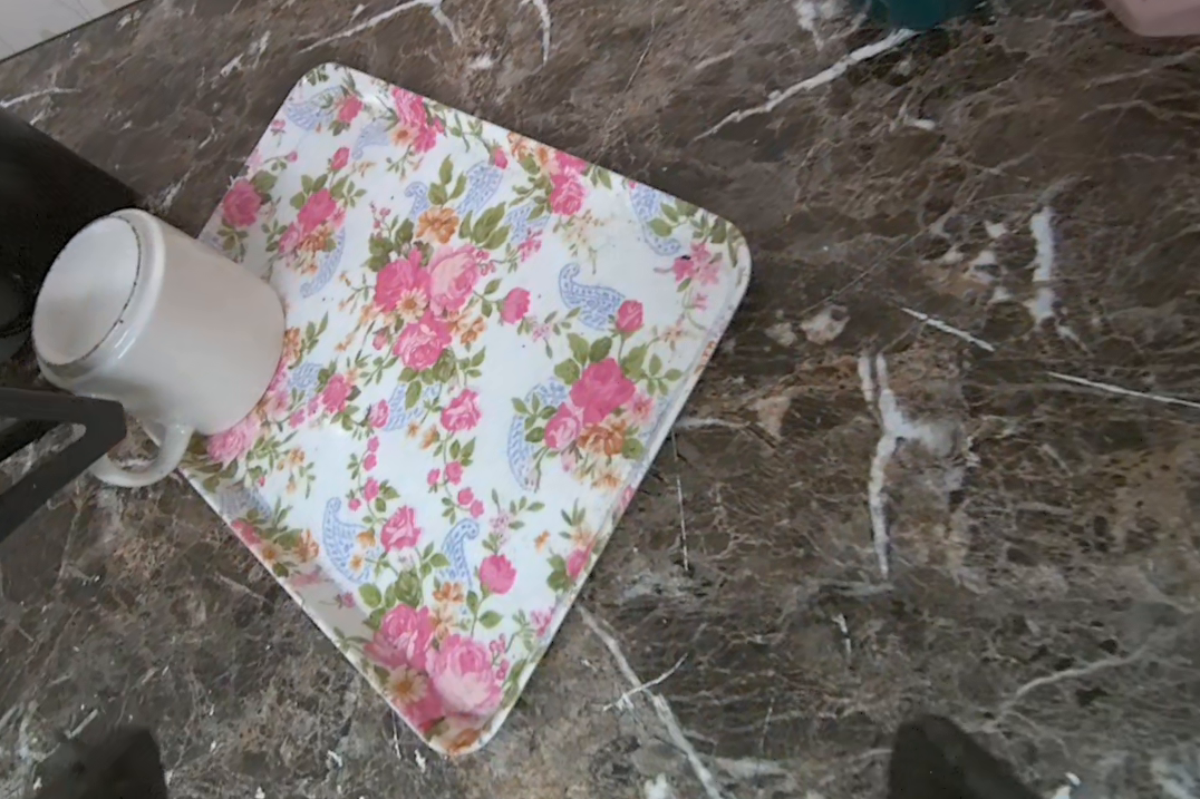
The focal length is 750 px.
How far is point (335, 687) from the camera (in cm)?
31.2
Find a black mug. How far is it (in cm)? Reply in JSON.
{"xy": [1, 198], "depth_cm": 42.1}
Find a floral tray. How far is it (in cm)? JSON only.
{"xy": [506, 296], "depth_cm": 33.6}
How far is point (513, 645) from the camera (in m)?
0.280
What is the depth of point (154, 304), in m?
0.322
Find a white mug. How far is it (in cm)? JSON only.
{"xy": [157, 324], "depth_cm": 32.5}
